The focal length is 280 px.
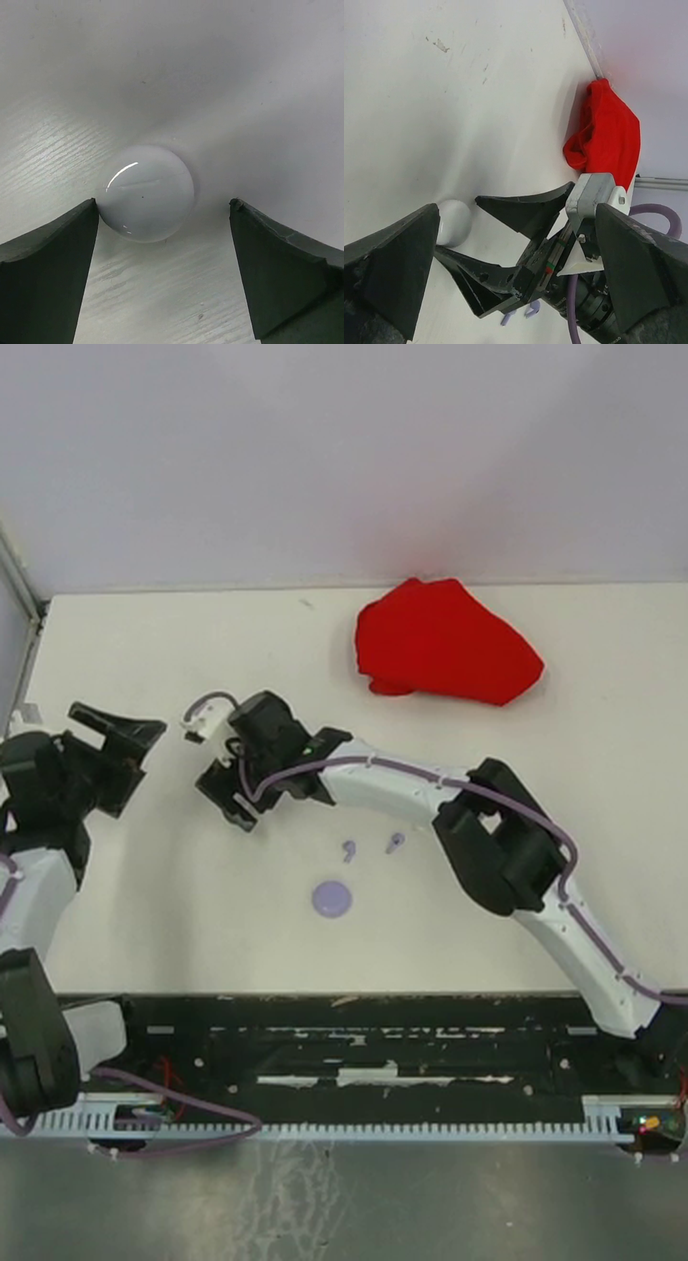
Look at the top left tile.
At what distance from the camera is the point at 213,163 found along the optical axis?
5.90 inches

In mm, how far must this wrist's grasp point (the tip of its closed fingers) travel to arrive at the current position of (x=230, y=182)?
38

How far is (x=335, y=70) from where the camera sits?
0.146 meters

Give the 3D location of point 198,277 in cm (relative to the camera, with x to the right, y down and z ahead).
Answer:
(1.5, 5.8, 15.6)

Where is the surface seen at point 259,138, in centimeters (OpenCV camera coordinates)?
(4.6, -1.8, 14.9)

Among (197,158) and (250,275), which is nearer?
(250,275)

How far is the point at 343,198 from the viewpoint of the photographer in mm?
152

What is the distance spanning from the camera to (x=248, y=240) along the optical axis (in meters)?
0.118

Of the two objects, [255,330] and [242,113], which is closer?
[255,330]

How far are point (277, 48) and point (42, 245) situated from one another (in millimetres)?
141

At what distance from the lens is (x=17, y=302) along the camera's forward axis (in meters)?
0.067

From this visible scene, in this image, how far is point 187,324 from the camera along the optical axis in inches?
6.22

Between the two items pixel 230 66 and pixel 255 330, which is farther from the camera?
pixel 230 66

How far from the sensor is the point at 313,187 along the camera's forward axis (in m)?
0.151

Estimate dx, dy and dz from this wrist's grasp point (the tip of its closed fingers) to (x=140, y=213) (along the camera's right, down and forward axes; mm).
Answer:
(-11, 3, -8)

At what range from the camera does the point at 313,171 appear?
5.92 inches

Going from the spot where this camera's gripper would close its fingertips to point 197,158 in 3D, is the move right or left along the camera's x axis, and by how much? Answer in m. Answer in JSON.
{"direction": "right", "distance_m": 0.018}

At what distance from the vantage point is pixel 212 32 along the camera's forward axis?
5.66 inches

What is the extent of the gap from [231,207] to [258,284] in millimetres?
51

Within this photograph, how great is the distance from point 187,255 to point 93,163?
72mm

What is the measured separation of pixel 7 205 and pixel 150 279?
8.9cm

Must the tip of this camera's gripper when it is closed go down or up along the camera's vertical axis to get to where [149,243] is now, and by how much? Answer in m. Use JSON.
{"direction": "down", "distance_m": 0.022}

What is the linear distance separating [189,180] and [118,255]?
5.7 centimetres

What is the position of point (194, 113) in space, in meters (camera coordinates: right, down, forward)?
(0.012, -0.031, 0.147)

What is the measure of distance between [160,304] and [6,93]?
0.142 metres
